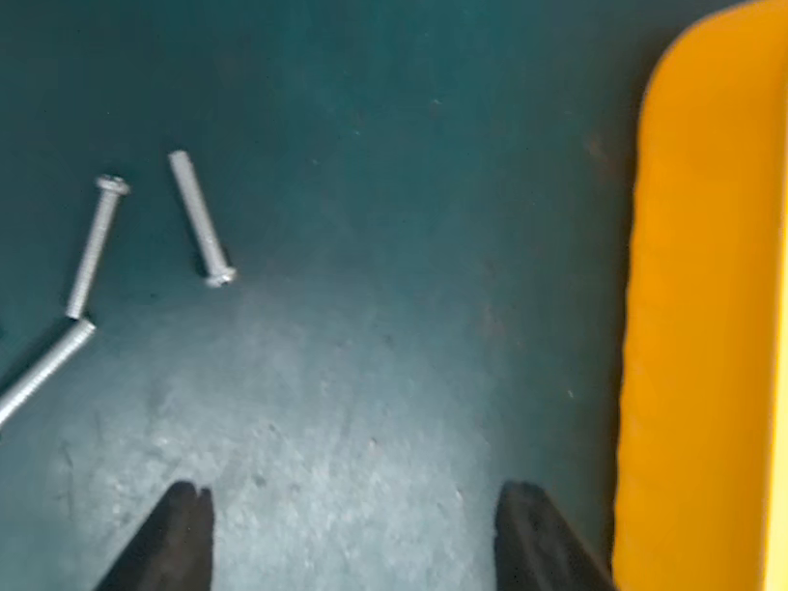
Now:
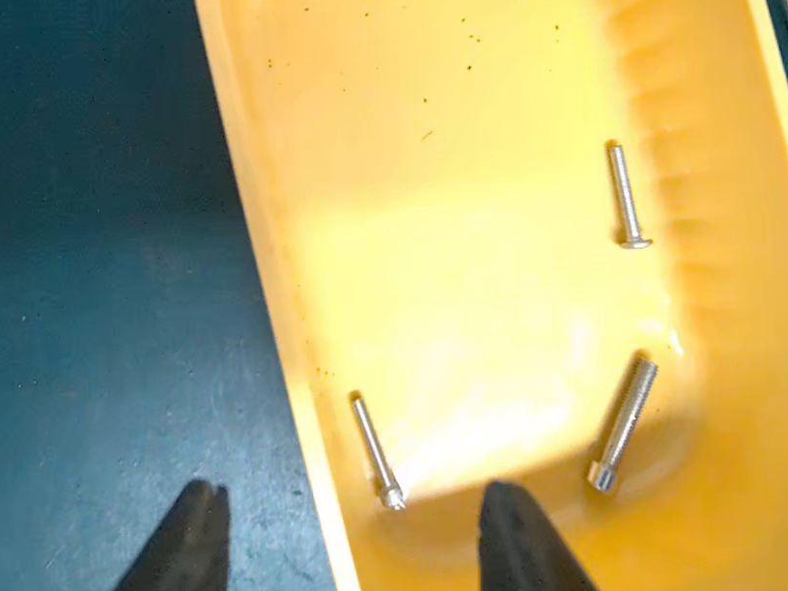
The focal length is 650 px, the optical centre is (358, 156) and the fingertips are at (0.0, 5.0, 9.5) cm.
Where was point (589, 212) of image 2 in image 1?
out of view
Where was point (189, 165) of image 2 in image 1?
[550, 230]
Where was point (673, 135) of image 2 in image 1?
out of view
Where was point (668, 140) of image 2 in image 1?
out of view
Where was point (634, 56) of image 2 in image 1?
out of view
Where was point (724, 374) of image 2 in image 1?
out of view
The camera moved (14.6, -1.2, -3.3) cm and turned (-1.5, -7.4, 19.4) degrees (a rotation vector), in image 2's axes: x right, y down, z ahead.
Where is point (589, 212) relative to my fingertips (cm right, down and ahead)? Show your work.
Match in image 1: out of view, so can't triangulate
Depth by eye ≈ 24.8 cm
Right of the camera = (x - centre x) · depth / focal length = (589 - 358) · 24.8 / 650 = 8.8 cm
Down from the camera = (y - centre y) · depth / focal length = (212 - 156) · 24.8 / 650 = 2.1 cm
Offset = (right, down, depth) - fingertips = (8.8, 2.1, 24.8) - (0.0, 5.0, 9.5) = (8.8, -2.9, 15.3) cm
Between the fingers? no
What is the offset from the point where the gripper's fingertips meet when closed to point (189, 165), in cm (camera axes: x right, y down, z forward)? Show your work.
Match in image 1: (550, 230)
Lens distortion: small
Without the rotation = (550, 230) rotated by (1.5, 7.4, -19.4) degrees = (655, 131)
Disparity in x = 655 - 189 = 466 px
Pixels from centre = 655 - 358 = 297 px
Depth = (focal length · move right - pixels from centre · move ahead) / disparity = (650 · 14.6 - 297 · (-3.3)) / 466 = (9490 - (-980.1)) / 466 = 10470.1 / 466 = 22.5 cm
Right of the camera = (x - centre x) · depth / focal length = (189 - 358) · 22.5 / 650 = -5.8 cm
Down from the camera = (y - centre y) · depth / focal length = (165 - 156) · 22.5 / 650 = 0.3 cm
Offset = (right, down, depth) - fingertips = (-5.8, 0.3, 22.5) - (0.0, 5.0, 9.5) = (-5.8, -4.7, 13.0) cm
Between the fingers? no
